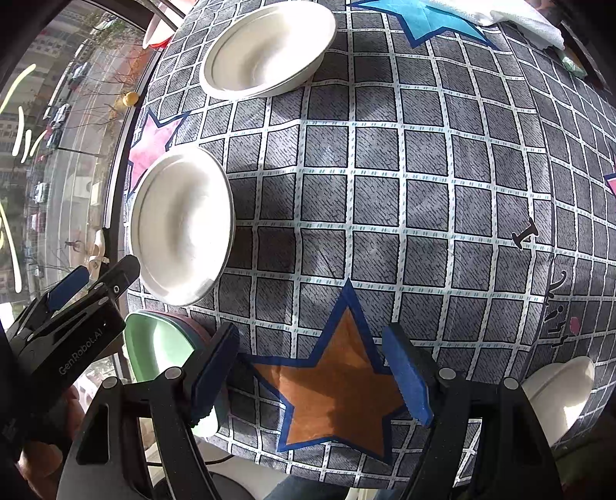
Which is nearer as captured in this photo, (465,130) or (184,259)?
(465,130)

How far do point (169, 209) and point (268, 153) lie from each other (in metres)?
0.118

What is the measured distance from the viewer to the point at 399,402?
17.7 centimetres

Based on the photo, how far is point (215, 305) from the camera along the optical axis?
0.215 metres

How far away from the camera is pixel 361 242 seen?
174 millimetres

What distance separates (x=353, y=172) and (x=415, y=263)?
0.084 metres

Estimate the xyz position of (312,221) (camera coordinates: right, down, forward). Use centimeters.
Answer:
(0.2, -3.2, 18.4)

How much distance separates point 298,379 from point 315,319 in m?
0.061

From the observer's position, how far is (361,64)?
16.1 cm

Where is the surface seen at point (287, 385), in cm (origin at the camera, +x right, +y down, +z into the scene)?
(-2.1, 11.6, 20.1)

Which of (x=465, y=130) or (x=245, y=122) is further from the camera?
(x=245, y=122)

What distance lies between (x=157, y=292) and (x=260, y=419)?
0.555ft

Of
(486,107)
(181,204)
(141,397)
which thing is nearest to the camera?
(141,397)

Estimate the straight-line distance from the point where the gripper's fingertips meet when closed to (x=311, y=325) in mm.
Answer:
64

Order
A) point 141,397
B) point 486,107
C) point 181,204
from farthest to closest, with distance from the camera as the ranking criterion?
point 181,204 > point 486,107 > point 141,397

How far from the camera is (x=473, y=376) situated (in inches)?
6.15

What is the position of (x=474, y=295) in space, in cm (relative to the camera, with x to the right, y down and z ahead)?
(13.0, 2.7, 15.4)

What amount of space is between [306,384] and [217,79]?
300mm

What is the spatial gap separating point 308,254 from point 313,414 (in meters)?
0.156

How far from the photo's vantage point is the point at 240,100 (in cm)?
19.5

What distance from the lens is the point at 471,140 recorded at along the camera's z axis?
0.475 feet

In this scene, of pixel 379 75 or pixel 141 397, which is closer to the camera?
pixel 141 397

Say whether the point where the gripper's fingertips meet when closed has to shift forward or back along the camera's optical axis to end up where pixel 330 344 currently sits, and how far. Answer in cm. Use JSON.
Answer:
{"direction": "forward", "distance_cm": 5.9}

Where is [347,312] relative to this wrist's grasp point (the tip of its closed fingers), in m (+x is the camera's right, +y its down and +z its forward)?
(0.029, 0.003, 0.053)

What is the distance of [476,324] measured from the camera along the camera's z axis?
0.155m

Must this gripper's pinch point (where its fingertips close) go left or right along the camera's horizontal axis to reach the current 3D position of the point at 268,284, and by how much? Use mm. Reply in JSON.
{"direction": "left", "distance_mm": 36}

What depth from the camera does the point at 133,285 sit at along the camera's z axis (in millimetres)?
244
